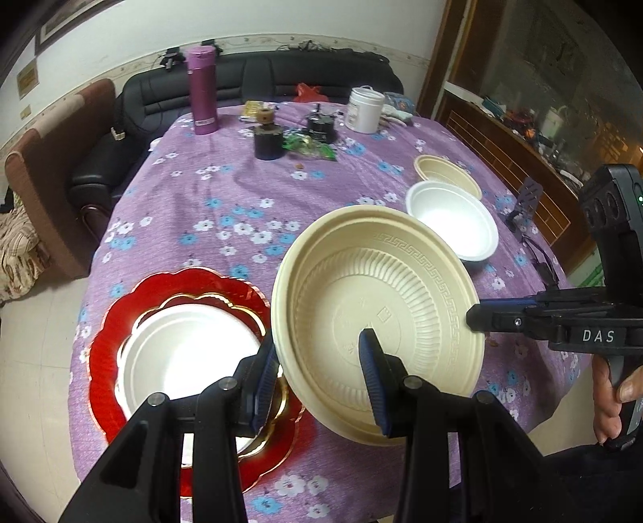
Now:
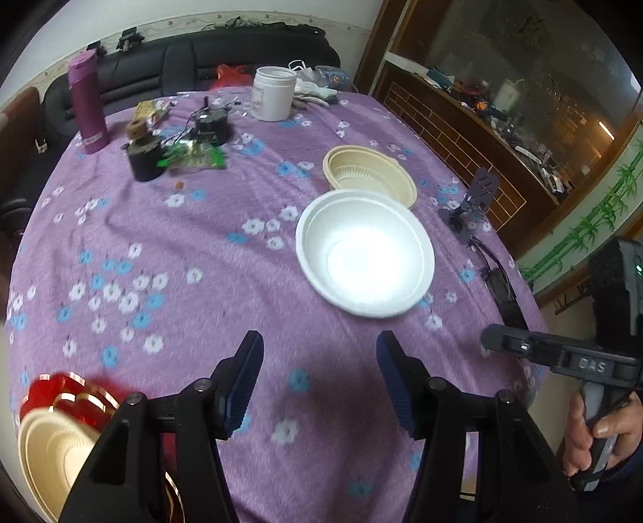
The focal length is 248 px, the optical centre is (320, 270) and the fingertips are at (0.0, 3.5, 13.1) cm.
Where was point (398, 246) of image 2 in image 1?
[472, 226]
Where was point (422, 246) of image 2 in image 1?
[489, 226]
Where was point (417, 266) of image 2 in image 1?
[486, 238]
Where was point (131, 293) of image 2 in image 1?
[264, 231]
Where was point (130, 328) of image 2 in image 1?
[263, 254]
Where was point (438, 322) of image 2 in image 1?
[502, 283]
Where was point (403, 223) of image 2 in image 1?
[475, 210]
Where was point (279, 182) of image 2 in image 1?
[382, 174]
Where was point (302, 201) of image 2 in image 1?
[401, 190]
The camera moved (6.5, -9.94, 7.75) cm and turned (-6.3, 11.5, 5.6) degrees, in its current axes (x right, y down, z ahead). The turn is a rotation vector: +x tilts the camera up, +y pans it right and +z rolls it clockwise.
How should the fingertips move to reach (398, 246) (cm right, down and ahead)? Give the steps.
Match in image 1: (472, 226)
Lens distortion: too large to triangulate
Depth by eye ~ 28.9 cm
Right of the camera ~ 9.5 cm
Down from the camera ~ -2.9 cm
Offset = (right, down, depth) - fingertips = (9.5, -2.9, 28.9) - (0.0, 3.5, 13.1) = (9.5, -6.4, 15.8) cm
If I closed now, would that point be between the fingertips? no
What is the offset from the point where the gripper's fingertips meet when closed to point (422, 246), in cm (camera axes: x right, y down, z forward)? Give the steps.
Match in image 1: (489, 226)
Lens distortion: too large to triangulate
Depth by eye ~ 26.6 cm
Right of the camera ~ 11.6 cm
Down from the camera ~ -2.8 cm
Offset = (right, down, depth) - fingertips = (11.6, -2.8, 26.6) - (0.0, 3.5, 13.1) = (11.6, -6.3, 13.5) cm
If I closed now, would that point be between the fingertips? no
